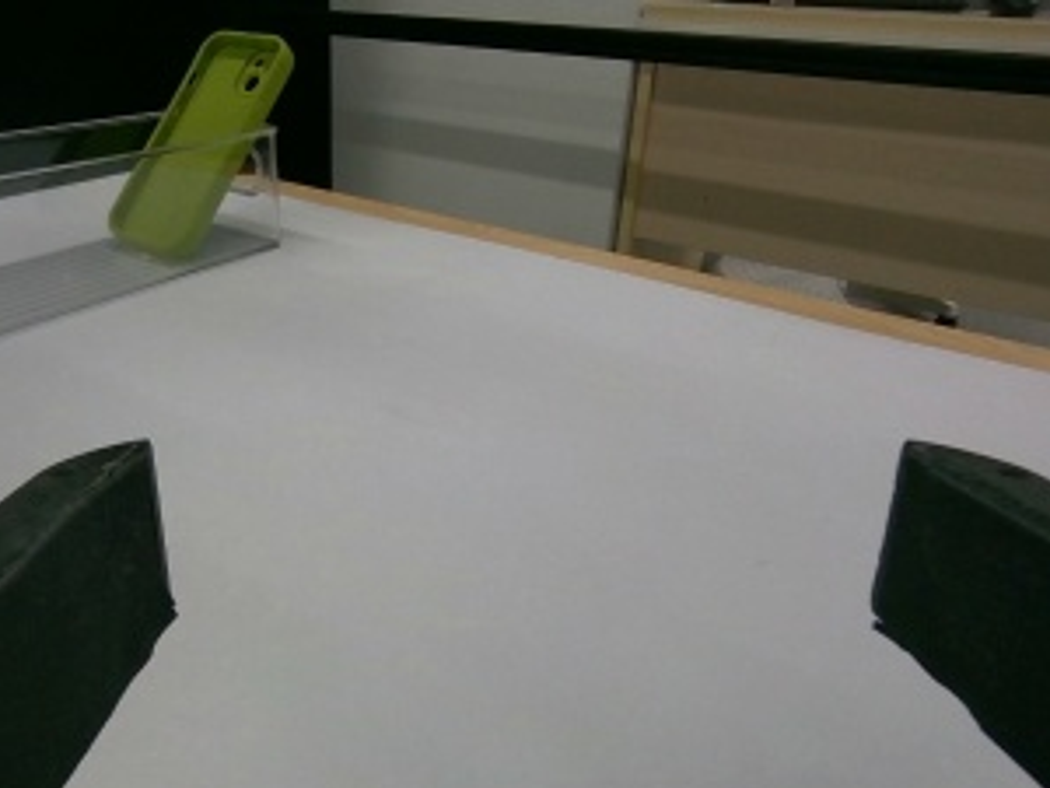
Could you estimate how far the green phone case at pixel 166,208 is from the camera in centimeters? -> 42.3
